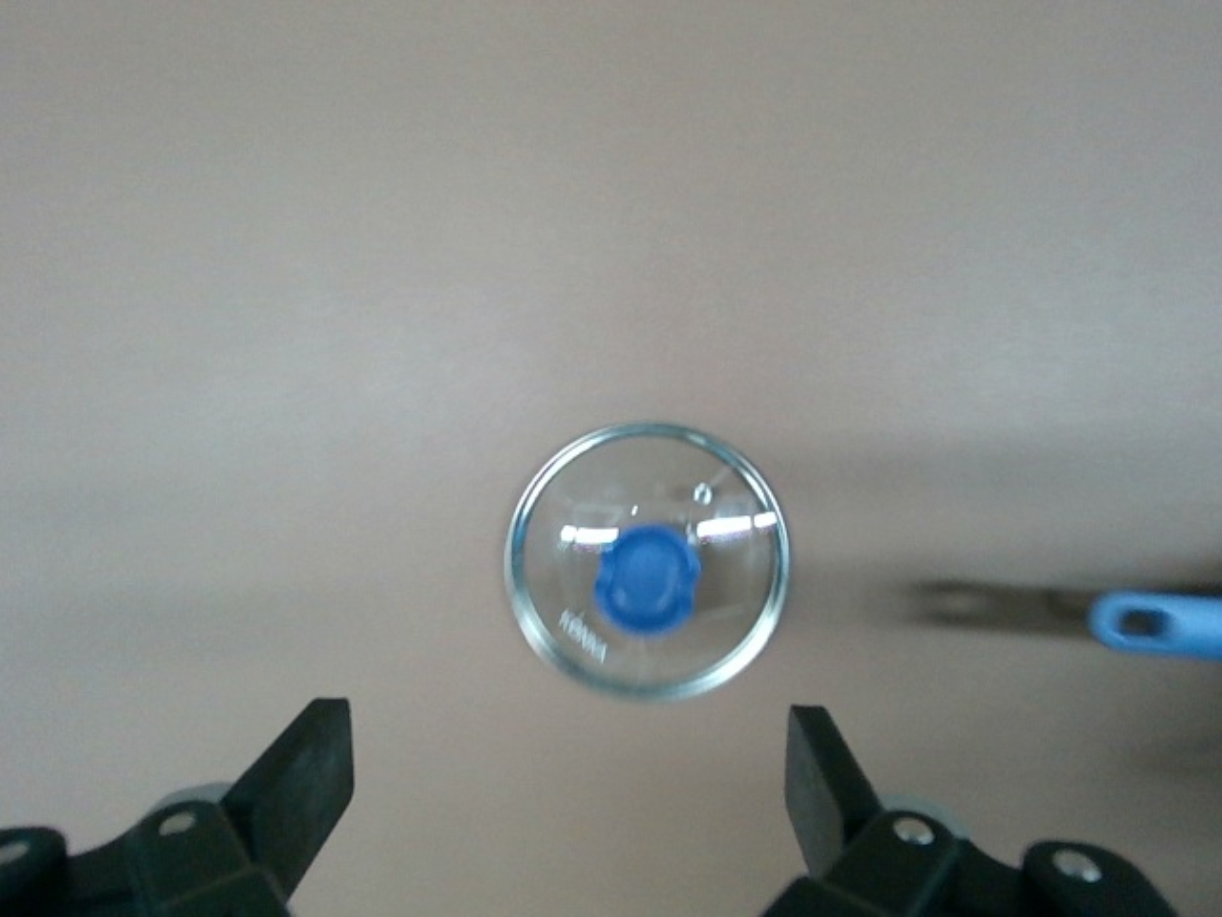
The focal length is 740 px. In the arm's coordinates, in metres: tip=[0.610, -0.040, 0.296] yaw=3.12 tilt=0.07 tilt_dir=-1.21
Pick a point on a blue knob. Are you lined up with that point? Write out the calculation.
Blue knob: pixel (652, 564)
Spot straight below the gripper: (610, 572)
Offset right in the picture ≈ 0.023 m
Offset up in the picture ≈ 0.003 m
Picture right, in the arm's axes = (cos(yaw), sin(yaw)) = (cos(3.12), sin(3.12)) = (-1.000, 0.022)
Picture up, in the arm's axes = (-sin(yaw), cos(yaw)) = (-0.022, -1.000)
Move = offset right * picture right + offset up * picture up = 0.023 * (-1.000, 0.022) + 0.003 * (-0.022, -1.000) = (-0.023, -0.002) m
New position = tip + move = (0.610, -0.040) + (-0.023, -0.002) = (0.587, -0.042) m
Distance to move = sqrt((-0.023)^2 + (-0.002)^2) = 0.023 m
Lined up (within 0.02 m)? 0.023 >= 0.02, so no
